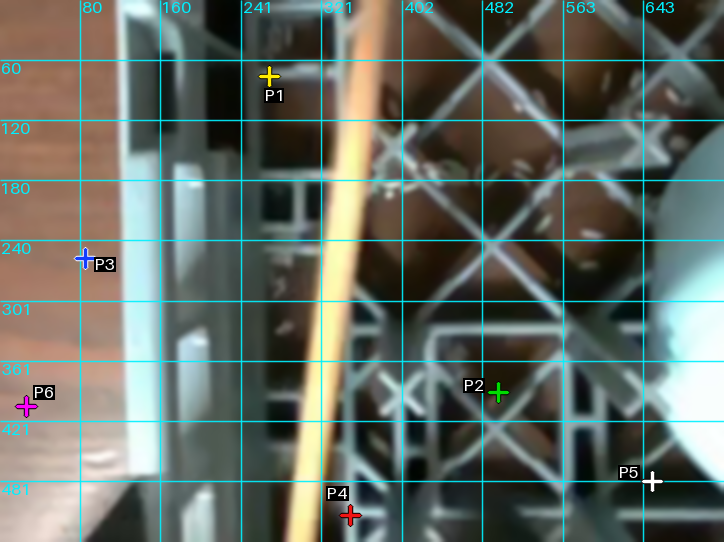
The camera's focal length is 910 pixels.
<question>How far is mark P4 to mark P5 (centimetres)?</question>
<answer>9.1 cm.</answer>
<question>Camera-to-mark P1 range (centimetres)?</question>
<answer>27.4 cm.</answer>
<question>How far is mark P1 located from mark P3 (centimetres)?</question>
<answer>8.7 cm.</answer>
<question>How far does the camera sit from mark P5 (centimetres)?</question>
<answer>27.9 cm.</answer>
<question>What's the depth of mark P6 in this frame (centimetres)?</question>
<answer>30.2 cm.</answer>
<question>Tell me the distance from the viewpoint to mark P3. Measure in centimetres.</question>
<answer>29.6 cm.</answer>
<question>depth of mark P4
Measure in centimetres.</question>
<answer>28.0 cm.</answer>
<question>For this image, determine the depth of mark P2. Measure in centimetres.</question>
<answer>28.2 cm.</answer>
